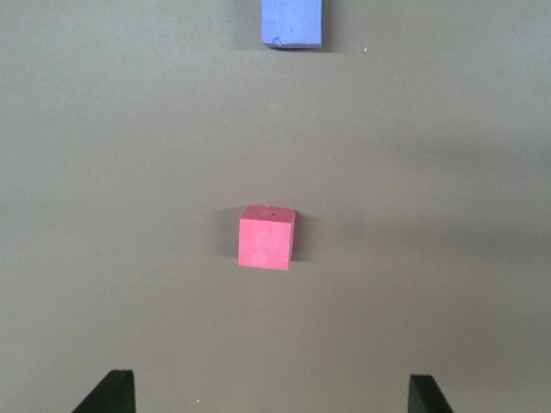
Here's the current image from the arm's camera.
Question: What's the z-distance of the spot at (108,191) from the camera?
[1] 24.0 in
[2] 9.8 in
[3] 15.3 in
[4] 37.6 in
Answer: [1]

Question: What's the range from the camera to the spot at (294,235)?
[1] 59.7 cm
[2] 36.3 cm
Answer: [1]

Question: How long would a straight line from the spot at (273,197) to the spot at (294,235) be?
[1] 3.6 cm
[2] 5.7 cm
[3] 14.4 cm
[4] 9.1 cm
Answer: [2]

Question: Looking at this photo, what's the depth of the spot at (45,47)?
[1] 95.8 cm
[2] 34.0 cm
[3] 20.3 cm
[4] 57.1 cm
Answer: [4]

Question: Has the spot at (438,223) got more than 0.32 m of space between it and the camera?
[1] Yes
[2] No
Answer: [1]

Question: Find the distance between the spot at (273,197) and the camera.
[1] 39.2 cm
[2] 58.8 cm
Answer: [2]

